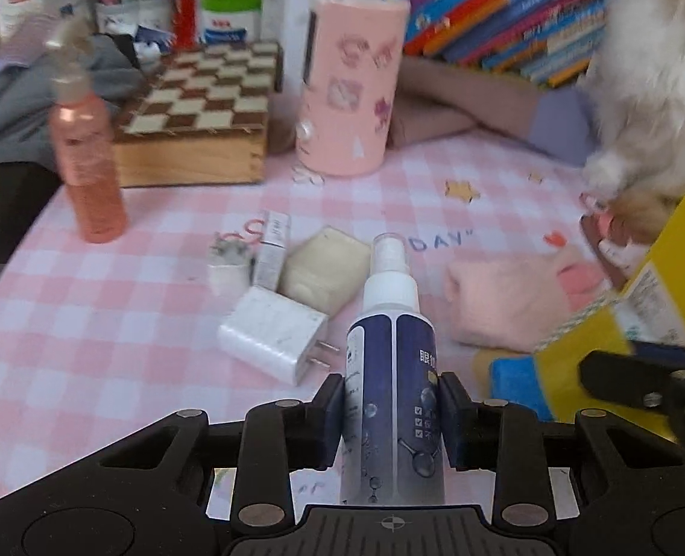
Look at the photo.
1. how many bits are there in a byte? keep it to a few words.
eight bits
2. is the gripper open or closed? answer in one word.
closed
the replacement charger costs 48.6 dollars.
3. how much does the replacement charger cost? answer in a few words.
48.6 dollars
4. Assess if the blue-and-white spray bottle at column 390, row 390 is at a larger distance from the camera than the small white box at column 272, row 244.
No.
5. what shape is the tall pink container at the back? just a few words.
a tall cylinder
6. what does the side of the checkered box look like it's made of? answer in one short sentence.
it looks like it's made of wood.
